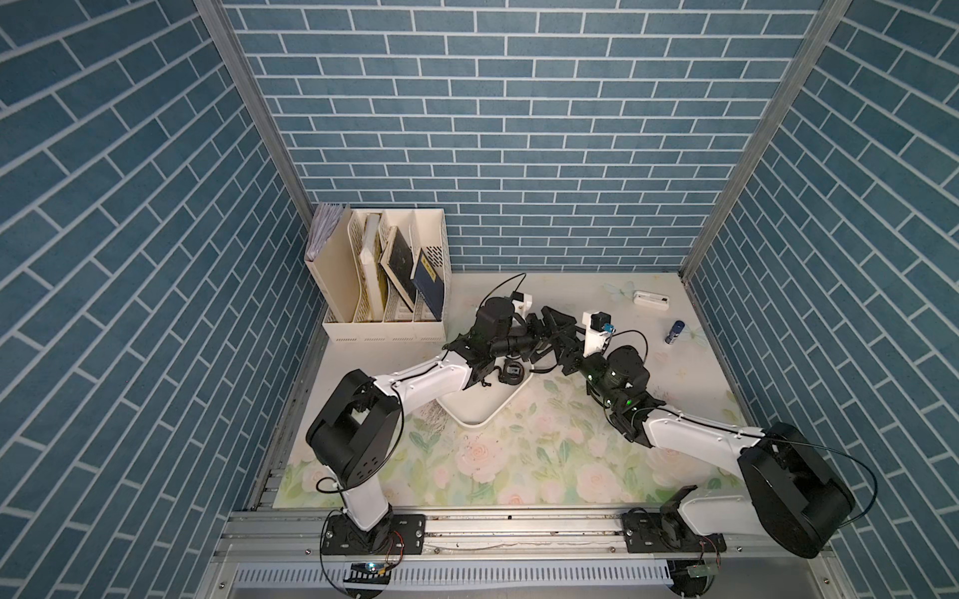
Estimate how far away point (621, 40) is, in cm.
76.5
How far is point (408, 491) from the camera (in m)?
0.809
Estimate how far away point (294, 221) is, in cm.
102.4
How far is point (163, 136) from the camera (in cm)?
62.0
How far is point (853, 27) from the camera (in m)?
0.693
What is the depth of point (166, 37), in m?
0.620
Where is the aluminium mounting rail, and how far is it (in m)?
(469, 556), 0.731 m
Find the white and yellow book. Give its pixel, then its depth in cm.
(370, 256), 89.6 cm
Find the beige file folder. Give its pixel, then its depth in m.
(329, 255), 0.878 m
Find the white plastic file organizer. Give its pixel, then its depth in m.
(403, 264), 1.044 m
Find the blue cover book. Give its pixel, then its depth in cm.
(430, 287), 105.1 cm
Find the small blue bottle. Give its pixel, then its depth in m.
(679, 326), 0.992 m
